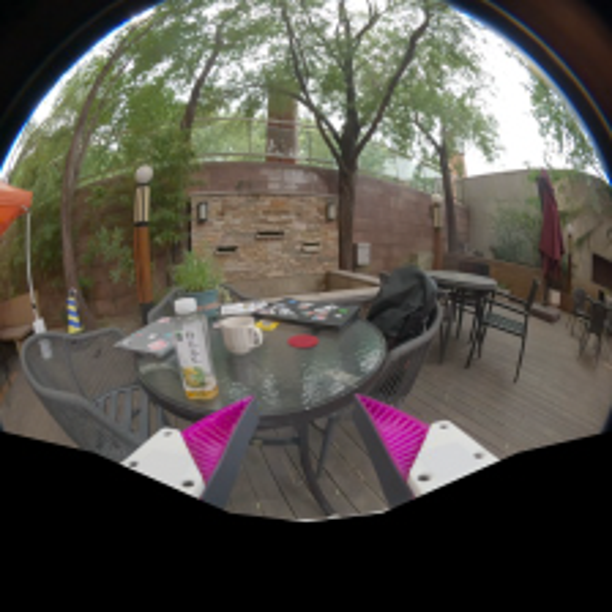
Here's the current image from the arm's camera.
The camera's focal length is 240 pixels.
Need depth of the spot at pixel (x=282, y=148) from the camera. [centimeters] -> 352.6 centimeters
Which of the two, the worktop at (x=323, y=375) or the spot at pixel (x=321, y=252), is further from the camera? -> the spot at pixel (x=321, y=252)
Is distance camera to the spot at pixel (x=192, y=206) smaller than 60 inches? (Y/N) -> N
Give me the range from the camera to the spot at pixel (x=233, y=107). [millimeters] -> 2908 millimeters
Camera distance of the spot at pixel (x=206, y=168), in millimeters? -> 3077 millimeters
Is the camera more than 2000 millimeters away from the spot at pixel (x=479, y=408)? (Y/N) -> N
